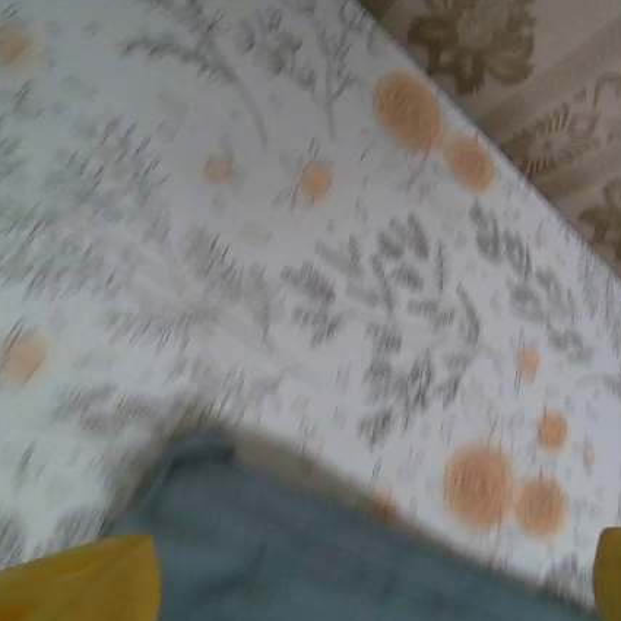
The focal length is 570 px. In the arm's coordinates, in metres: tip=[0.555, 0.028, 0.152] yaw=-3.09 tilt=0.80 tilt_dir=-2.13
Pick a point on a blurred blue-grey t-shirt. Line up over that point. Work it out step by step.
Blurred blue-grey t-shirt: pixel (332, 596)
Where the gripper would land: (192, 503)
Gap right in the image ~ 0.056 m
Gap up in the image ~ -0.039 m
Image right, in the arm's axes = (cos(yaw), sin(yaw)) = (cos(-3.09), sin(-3.09)) = (-0.999, -0.052)
Image up, in the arm's axes = (-sin(yaw), cos(yaw)) = (0.052, -0.999)
Move = gap right * image right + gap up * image up = 0.056 * (-0.999, -0.052) + (-0.039) * (0.052, -0.999) = (-0.058, 0.036) m
New position = tip + move = (0.555, 0.028) + (-0.058, 0.036) = (0.497, 0.064) m
Length of the move = sqrt((-0.058)**2 + 0.036**2) = 0.068 m
Lined up before the move (within 0.02 m)? 0.068 >= 0.02, so no
